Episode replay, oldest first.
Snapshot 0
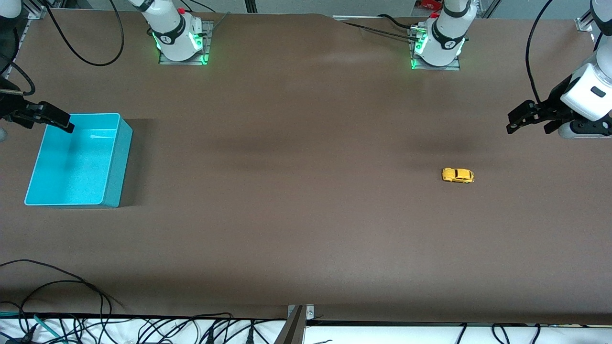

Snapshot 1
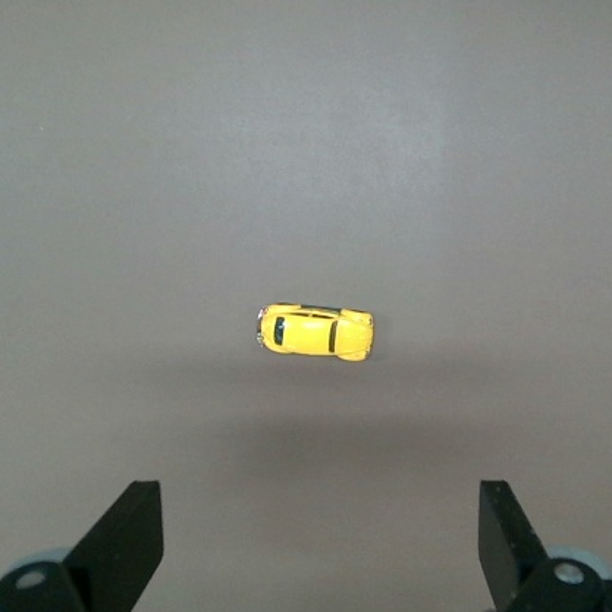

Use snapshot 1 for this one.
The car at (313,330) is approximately 4.5 centimeters in width.
